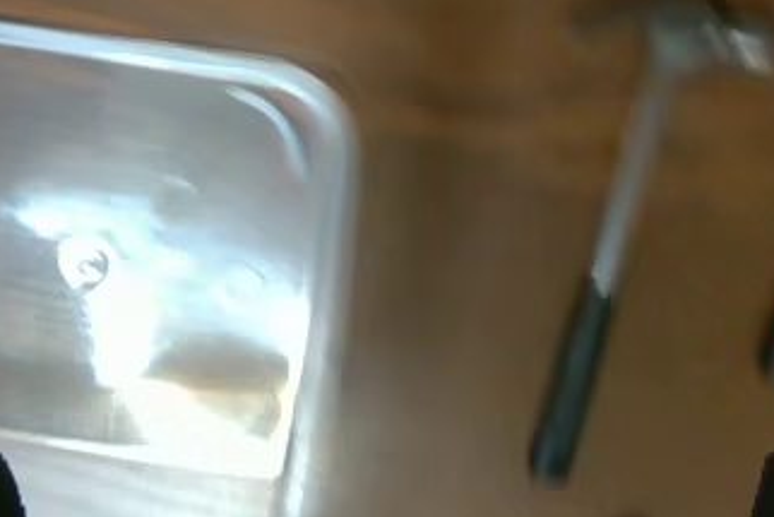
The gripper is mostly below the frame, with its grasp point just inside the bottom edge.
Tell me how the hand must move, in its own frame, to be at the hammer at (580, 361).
right: 0.075 m, down: 0.092 m, forward: 0.169 m
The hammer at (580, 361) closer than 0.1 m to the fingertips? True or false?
false
